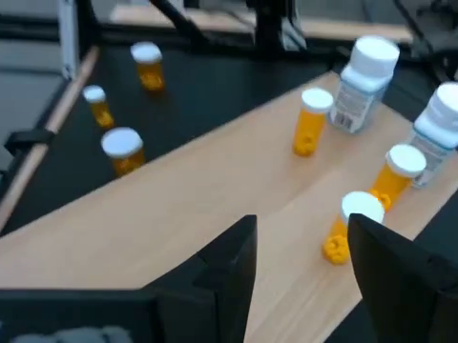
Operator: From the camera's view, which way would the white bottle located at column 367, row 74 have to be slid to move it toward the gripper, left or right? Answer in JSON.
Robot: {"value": "left"}
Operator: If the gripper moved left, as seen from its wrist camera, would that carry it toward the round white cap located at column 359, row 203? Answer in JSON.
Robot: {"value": "no"}
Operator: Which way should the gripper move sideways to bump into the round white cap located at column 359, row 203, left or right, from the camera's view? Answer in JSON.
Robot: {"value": "right"}
